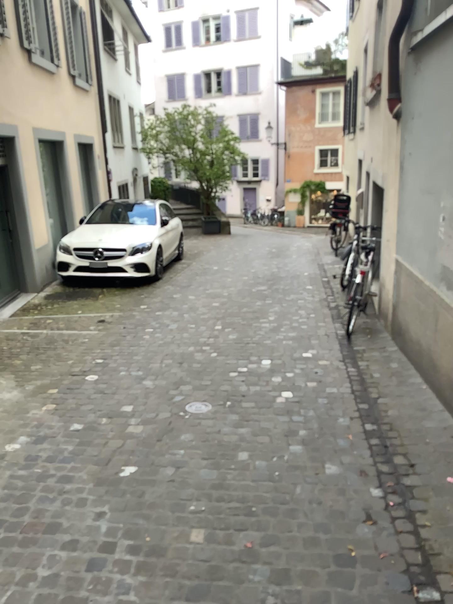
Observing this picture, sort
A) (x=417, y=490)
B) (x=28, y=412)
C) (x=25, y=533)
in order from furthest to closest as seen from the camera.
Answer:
1. (x=28, y=412)
2. (x=417, y=490)
3. (x=25, y=533)

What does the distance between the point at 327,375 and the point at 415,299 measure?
981 mm

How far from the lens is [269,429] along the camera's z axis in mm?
3225

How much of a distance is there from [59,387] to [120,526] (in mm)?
1954

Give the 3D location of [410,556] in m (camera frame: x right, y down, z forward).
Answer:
(0.78, 1.11, 2.09)

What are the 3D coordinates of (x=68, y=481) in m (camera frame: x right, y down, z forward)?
(-0.86, 1.02, 2.69)

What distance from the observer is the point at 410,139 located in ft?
13.7

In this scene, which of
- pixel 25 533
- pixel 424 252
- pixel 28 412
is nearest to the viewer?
pixel 25 533

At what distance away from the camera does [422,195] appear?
399 cm

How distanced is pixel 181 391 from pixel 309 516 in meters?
1.71

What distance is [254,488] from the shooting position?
2.59 m

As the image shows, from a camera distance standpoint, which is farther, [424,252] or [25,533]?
[424,252]

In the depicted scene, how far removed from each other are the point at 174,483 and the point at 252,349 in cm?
232

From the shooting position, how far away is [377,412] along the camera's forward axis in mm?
3389

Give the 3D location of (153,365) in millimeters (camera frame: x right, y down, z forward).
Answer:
(-657, 641, 4484)

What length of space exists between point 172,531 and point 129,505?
31 centimetres

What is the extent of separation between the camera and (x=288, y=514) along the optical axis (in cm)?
238

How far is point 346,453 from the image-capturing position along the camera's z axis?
9.56ft

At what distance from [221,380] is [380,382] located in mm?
1269

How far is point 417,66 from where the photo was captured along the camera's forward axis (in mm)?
3898

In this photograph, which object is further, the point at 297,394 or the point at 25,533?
the point at 297,394

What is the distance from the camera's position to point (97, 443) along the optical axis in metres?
3.09
